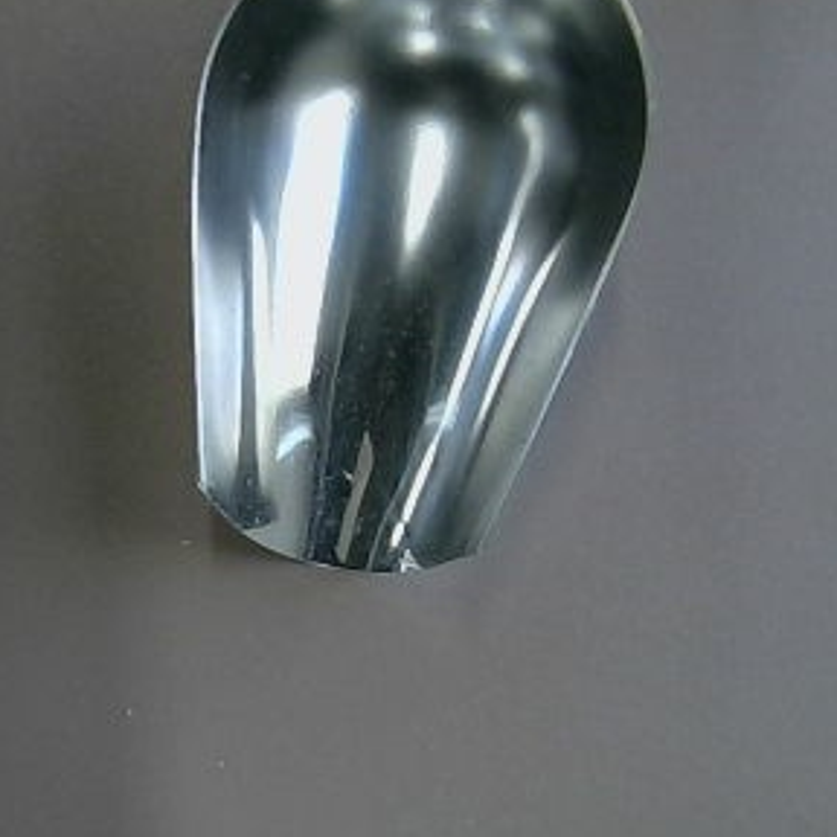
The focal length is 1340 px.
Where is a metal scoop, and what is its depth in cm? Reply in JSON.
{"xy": [425, 88], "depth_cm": 30.0}
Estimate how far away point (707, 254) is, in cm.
32.5
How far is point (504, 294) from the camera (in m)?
0.30
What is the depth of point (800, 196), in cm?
32.3
